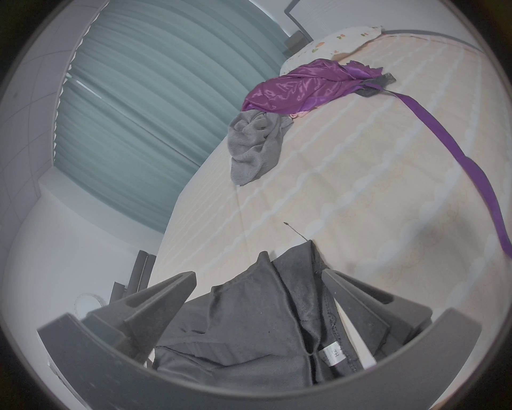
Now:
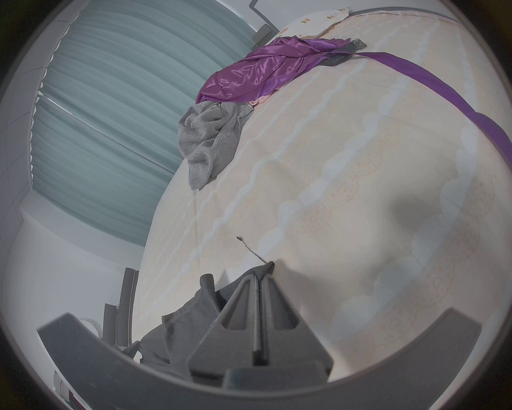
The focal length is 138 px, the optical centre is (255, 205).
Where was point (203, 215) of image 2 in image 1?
[249, 207]
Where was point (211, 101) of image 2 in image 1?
[258, 110]
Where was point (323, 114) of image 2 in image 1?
[355, 144]
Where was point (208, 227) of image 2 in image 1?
[255, 217]
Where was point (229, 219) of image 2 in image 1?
[278, 212]
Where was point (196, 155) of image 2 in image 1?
[246, 157]
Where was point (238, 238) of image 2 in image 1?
[285, 223]
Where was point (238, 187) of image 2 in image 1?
[286, 189]
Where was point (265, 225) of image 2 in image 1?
[310, 217]
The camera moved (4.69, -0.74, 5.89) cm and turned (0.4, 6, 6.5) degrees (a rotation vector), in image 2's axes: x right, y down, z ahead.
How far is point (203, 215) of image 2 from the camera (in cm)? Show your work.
Match in image 1: (249, 207)
Lens distortion: small
Without the rotation = (249, 207) rotated by (-0.4, -6, -6.5) degrees = (235, 209)
Shift in x = 235 - 203 = 32 px
Pixels from centre = 235 - 255 = -20 px
Depth = (focal length · move right - pixels from centre · move ahead) / shift = (138 · 4.69 - (-20) · 5.89) / 32 = (647.22 - (-117.8)) / 32 = 765.02 / 32 = 23.9 cm
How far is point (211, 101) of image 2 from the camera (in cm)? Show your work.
Match in image 1: (258, 110)
Lens distortion: too large to triangulate
Depth by eye ≈ 26.2 cm
